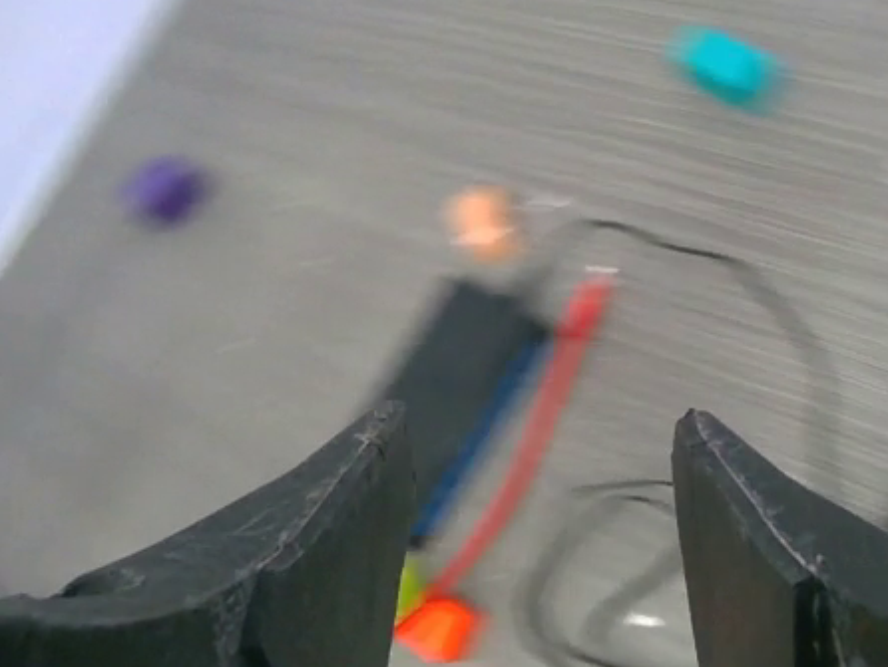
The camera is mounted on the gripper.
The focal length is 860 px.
### Looking at the gripper, is the teal block off to its left or its right?
right

### Along the line the hand is pointing, how far ahead of the fingertips does the teal block lie, in cm? No need to be exact.
about 33 centimetres

